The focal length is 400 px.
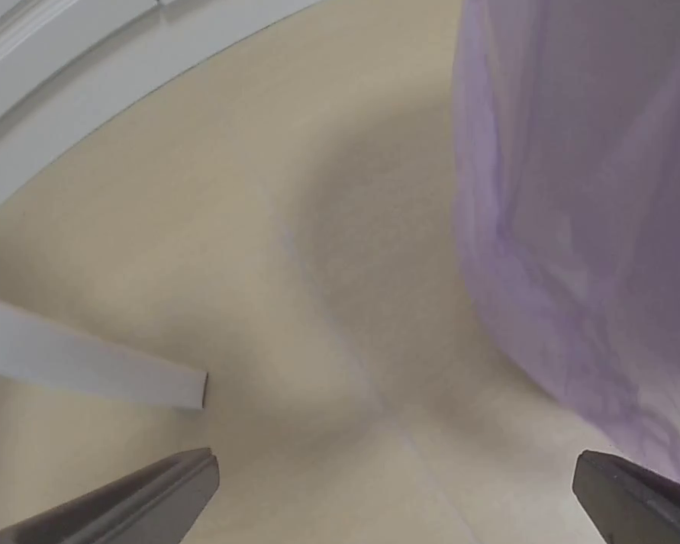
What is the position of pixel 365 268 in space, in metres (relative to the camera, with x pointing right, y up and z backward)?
(0.017, 0.003, -0.267)

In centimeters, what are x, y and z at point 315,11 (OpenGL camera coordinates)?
(-3.4, 29.0, -39.5)

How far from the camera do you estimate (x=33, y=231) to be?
36.5cm

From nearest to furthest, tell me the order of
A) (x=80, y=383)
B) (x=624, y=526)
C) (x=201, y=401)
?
1. (x=624, y=526)
2. (x=80, y=383)
3. (x=201, y=401)

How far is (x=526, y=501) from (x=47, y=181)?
53.1 centimetres

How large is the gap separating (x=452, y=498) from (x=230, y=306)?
19.2cm

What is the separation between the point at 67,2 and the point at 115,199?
18.6cm

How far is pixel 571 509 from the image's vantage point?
0.182m

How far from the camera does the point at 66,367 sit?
15.4 centimetres

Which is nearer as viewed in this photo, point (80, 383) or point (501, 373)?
point (80, 383)

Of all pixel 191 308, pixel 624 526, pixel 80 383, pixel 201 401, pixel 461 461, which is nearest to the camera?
pixel 624 526

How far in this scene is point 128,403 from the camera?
0.269 m

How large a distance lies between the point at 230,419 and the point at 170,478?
0.177m

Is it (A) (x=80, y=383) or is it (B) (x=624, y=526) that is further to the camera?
(A) (x=80, y=383)

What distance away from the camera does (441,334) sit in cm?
23.9

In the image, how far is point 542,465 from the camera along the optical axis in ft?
0.643

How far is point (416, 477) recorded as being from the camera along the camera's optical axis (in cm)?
21.1

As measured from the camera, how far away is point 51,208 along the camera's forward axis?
0.371m

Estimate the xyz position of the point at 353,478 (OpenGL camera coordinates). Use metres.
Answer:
(0.006, -0.122, -0.219)

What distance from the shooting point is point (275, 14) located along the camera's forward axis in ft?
1.282

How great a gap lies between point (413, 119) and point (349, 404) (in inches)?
8.85

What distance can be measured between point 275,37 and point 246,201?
212 millimetres

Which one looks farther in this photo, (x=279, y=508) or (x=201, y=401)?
(x=201, y=401)
